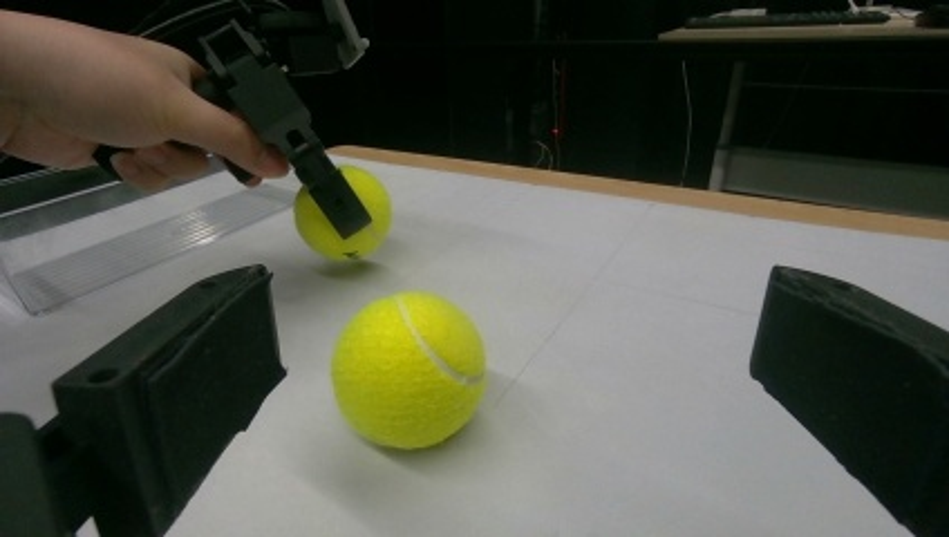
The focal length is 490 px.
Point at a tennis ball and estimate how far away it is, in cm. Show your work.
Position in the image: (410, 381)
Edge pixels: (408, 291), (408, 448)
Apparent span = 448 - 291 = 157 px
True span: about 6.2 cm
Depth = focal length * true span / apparent span = 490 * 6.2 / 157 = 19.4 cm
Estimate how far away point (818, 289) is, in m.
0.080
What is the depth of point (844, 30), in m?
0.968
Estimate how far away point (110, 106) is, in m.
0.224
